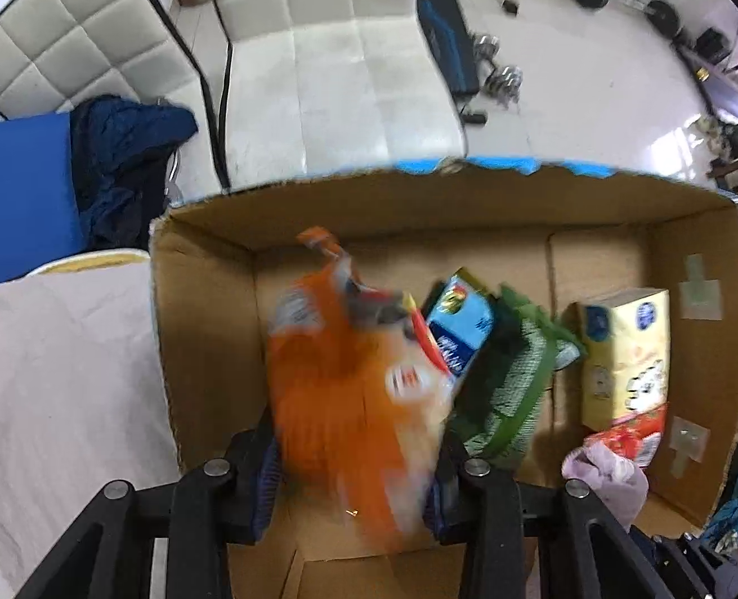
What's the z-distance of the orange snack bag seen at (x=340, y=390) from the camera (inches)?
It's 3.4 inches away.
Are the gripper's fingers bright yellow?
No, they are black.
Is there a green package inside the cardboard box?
Yes, there is.
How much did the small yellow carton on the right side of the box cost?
I can't tell its price from the photo.
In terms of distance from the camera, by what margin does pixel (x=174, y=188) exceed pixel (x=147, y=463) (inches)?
I'd say 11.4 inches.
